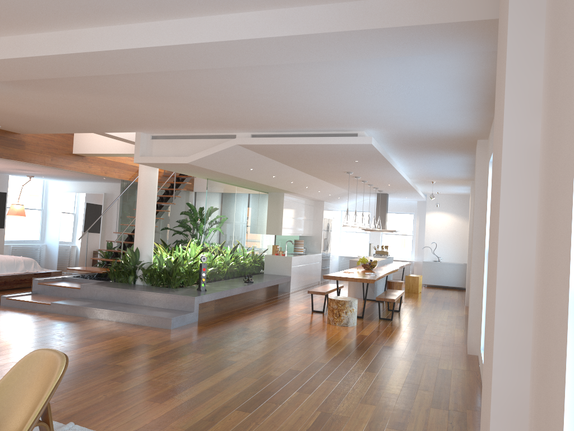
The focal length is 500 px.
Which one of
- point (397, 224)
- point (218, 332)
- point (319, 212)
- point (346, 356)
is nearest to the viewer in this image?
point (346, 356)

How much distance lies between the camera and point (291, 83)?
171 inches

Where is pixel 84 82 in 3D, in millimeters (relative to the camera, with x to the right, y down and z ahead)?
(-1904, -1246, 4670)

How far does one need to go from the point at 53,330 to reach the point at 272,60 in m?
4.69

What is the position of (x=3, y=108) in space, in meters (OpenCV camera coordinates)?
(-3.45, -1.30, 6.04)

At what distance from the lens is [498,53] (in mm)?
2400

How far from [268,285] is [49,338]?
4.87m

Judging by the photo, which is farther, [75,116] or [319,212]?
[319,212]

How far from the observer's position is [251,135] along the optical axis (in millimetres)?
6725

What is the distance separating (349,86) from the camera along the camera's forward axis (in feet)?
14.1

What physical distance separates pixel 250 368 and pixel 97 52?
3.28 meters

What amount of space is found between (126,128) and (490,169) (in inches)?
187

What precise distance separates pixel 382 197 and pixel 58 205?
854 centimetres

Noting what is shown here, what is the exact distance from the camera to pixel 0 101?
5.65 meters

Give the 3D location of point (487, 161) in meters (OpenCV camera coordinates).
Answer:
(2.44, -0.65, 6.03)

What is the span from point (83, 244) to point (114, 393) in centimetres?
929

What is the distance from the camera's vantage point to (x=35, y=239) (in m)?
13.0

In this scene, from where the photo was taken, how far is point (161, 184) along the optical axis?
1157cm

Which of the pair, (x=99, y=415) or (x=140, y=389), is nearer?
(x=99, y=415)

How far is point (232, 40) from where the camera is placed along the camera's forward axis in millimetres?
3174

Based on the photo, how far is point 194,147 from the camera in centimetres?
697

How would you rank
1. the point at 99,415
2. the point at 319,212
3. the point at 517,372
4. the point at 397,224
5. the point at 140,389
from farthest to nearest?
1. the point at 397,224
2. the point at 319,212
3. the point at 140,389
4. the point at 99,415
5. the point at 517,372

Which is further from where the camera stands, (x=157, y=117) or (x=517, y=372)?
(x=157, y=117)
